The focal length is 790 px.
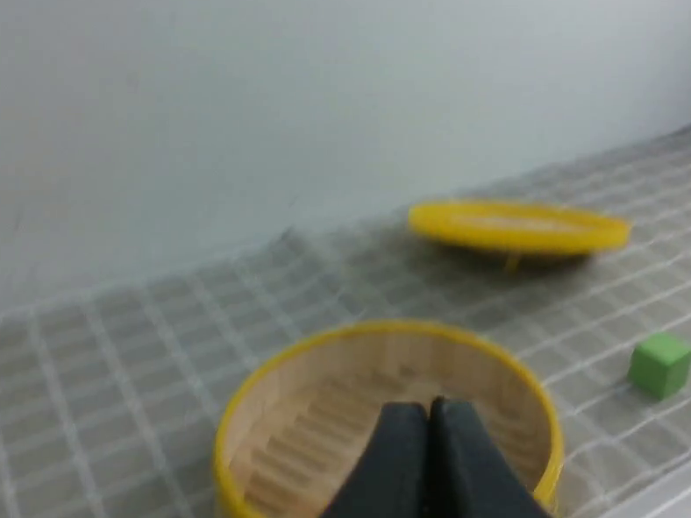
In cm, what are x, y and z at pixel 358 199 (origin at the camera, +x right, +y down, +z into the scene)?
(1.5, -7.1, 94.3)

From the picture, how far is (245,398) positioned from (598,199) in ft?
2.07

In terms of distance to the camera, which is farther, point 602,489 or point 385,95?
point 385,95

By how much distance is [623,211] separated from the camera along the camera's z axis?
3.229 ft

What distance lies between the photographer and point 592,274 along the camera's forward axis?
0.84 m

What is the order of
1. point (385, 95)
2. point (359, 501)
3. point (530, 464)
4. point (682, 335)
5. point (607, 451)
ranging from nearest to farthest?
point (359, 501), point (530, 464), point (607, 451), point (682, 335), point (385, 95)

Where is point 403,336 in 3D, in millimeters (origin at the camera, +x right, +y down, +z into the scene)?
(44, 58, 594)

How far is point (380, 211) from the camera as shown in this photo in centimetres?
97.1

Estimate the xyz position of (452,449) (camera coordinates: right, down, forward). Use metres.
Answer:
(0.013, 0.024, 0.098)

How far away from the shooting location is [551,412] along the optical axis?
0.50 m

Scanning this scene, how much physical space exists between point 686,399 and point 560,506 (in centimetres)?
17.6

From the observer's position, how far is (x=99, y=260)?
79.1 cm

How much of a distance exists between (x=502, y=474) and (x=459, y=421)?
1.6 cm

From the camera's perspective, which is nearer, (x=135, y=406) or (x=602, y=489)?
(x=602, y=489)

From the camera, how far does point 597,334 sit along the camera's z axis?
733 millimetres

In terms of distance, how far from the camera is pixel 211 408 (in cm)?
65.2

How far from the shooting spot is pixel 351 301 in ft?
2.63

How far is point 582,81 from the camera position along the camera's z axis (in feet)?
3.48

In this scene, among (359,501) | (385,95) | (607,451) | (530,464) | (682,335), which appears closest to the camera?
(359,501)

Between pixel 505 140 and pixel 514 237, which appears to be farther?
pixel 505 140

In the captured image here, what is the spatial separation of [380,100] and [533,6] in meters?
0.23

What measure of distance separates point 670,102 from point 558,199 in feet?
1.07

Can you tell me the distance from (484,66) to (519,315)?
34.6 centimetres
